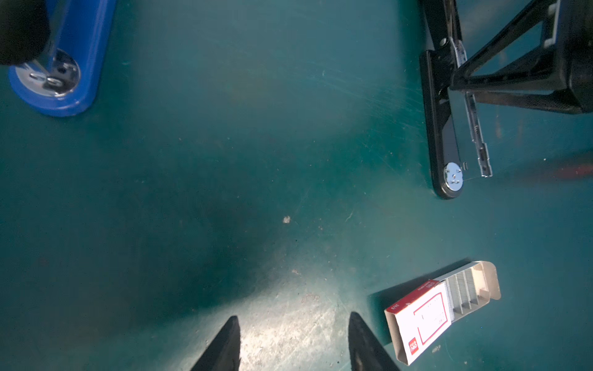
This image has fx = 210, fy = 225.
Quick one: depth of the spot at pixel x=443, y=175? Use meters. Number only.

0.216

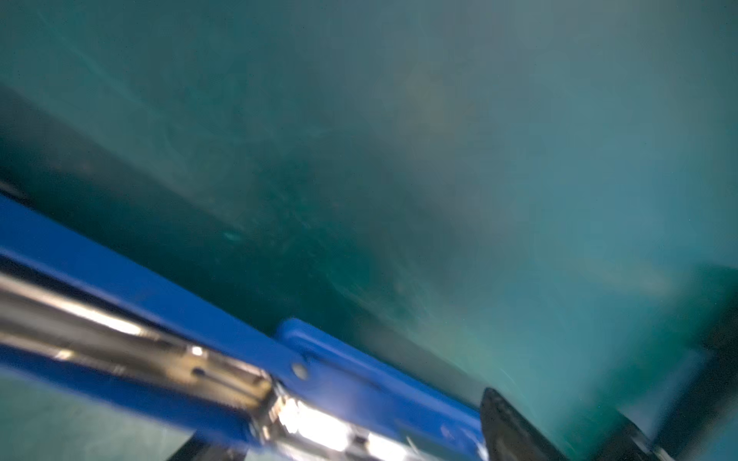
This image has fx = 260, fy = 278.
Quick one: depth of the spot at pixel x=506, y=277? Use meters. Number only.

0.118

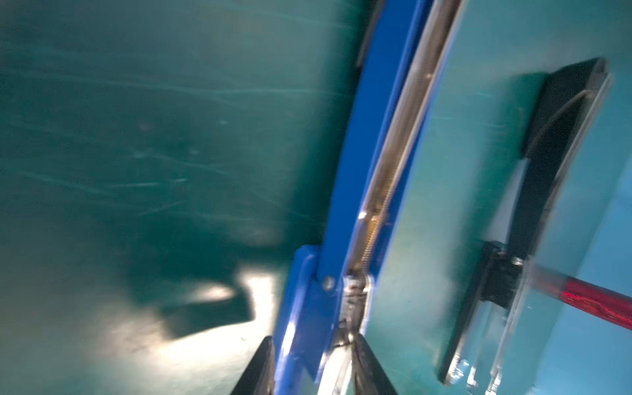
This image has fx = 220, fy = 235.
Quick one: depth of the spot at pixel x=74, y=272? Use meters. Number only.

0.068

